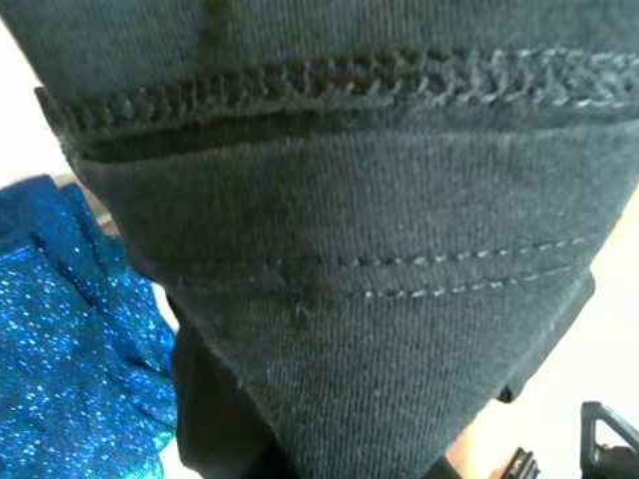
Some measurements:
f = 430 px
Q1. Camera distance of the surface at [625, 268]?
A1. 28.1 inches.

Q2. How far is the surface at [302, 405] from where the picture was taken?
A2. 2.4 inches.

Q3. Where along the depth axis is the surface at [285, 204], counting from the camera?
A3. 2.1 inches.

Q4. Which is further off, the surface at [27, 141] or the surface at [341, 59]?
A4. The surface at [27, 141].

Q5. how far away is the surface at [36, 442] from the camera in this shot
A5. 7.9 inches.

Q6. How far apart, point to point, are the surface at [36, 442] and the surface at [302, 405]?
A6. 7.8 inches.

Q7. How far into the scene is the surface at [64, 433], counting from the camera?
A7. 8.2 inches.

